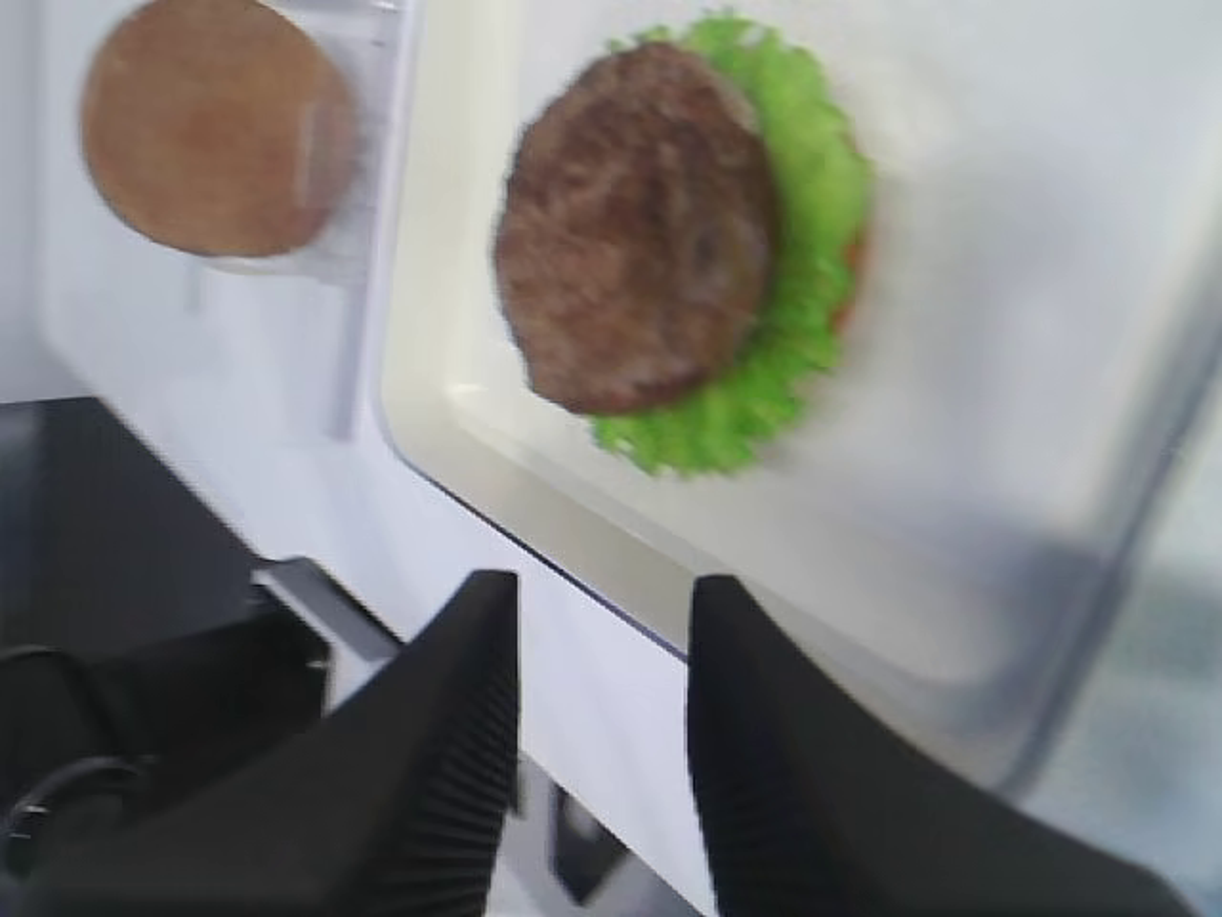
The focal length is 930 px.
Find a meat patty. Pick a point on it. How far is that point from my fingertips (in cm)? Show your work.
Where the fingertips would meet: pixel (613, 620), depth ≈ 12.2 cm
Meat patty: pixel (638, 220), depth ≈ 21.4 cm
Forward = object depth − fingertip depth = 21.4 − 12.2 = 9.2 cm
Right of the fingertips ≈ 0.6 cm
Down from the fingertips ≈ -7.3 cm
Distance = √(forward² + right² + down²) = √(9.2² + 0.6² + (-7.3)²) = 11.8 cm
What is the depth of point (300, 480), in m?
0.45
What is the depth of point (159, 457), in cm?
60.2
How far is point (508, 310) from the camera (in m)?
0.25
